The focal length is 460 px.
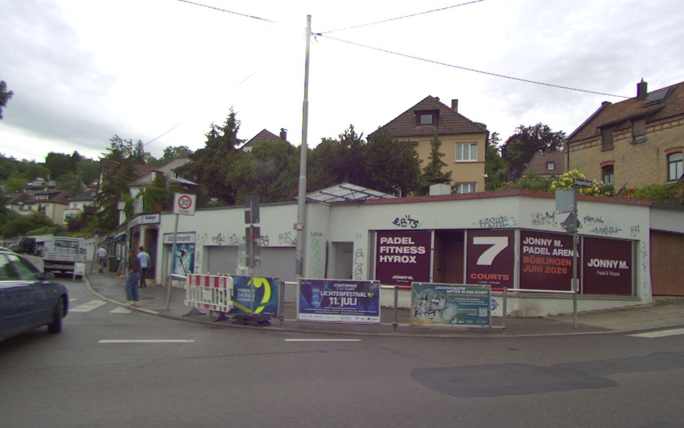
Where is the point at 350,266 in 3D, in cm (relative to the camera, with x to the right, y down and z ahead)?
(27, 176, 1598)

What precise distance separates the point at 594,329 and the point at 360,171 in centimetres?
1428

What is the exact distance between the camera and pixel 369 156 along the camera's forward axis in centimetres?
2163

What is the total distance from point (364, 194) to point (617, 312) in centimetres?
871

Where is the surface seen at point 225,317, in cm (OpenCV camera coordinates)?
(-273, 233, 1050)

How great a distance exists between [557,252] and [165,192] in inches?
750

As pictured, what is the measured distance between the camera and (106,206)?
220ft

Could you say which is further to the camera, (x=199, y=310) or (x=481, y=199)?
(x=481, y=199)

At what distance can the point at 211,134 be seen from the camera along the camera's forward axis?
1261 inches

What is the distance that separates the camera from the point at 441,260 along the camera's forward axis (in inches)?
609

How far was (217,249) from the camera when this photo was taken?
19313mm

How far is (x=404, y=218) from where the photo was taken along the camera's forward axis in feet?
49.7

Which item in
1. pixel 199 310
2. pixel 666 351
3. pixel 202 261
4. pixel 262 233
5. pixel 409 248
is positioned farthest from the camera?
pixel 202 261

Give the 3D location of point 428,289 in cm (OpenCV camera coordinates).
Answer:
(192, 162, 1024)

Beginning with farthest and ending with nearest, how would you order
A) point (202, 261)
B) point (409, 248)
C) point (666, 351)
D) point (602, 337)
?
point (202, 261) > point (409, 248) > point (602, 337) > point (666, 351)

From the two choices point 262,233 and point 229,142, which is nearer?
point 262,233

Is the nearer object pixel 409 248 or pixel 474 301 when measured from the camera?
pixel 474 301

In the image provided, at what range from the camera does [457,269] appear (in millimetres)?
15160

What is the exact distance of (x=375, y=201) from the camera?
1578 cm

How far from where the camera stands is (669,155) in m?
33.0

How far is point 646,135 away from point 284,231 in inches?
1169

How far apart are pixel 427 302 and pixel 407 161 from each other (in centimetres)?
1210

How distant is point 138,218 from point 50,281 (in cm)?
1649
